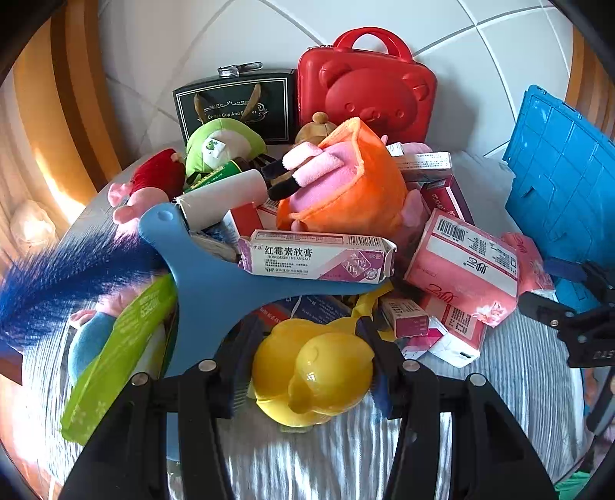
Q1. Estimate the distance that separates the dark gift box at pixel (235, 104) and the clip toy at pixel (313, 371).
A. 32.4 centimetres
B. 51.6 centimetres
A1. B.

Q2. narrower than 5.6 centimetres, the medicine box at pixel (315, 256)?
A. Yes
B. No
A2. A.

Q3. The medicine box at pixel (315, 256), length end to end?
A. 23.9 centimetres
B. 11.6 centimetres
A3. B.

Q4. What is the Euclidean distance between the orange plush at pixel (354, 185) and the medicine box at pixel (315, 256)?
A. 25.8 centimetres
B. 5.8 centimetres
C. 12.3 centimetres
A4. B.

